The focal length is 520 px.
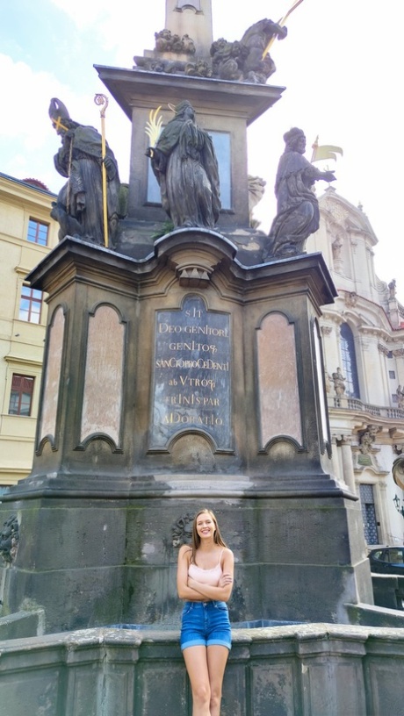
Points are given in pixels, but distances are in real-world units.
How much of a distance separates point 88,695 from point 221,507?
2.26 m

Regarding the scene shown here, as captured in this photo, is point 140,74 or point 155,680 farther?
point 140,74

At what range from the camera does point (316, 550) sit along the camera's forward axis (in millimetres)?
5234

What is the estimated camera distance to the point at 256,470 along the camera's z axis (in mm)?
5883

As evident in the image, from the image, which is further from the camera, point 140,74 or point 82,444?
point 140,74

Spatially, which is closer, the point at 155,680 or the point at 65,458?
the point at 155,680

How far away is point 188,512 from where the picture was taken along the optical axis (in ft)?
17.6

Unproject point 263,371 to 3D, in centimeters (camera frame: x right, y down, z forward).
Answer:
(73, 16, 628)

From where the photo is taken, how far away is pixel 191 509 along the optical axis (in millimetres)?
5387

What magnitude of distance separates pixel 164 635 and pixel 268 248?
197 inches

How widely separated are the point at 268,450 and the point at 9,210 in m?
21.6

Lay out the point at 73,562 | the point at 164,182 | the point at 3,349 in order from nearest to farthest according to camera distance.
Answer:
the point at 73,562, the point at 164,182, the point at 3,349

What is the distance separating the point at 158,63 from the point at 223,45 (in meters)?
1.24

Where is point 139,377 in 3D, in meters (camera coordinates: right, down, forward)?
(-0.73, 0.23, 6.11)

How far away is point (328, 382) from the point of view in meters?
32.6

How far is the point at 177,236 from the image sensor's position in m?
6.00

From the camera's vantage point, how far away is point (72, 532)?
197 inches

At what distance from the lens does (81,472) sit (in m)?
5.38

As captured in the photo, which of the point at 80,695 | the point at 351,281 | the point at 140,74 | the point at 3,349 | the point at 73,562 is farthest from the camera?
the point at 351,281

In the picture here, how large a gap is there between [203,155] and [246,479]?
4051mm

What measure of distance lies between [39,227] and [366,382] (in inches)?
920

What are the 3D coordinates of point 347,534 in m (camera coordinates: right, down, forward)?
(1.44, 1.75, 5.18)

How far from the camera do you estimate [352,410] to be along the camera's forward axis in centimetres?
3100
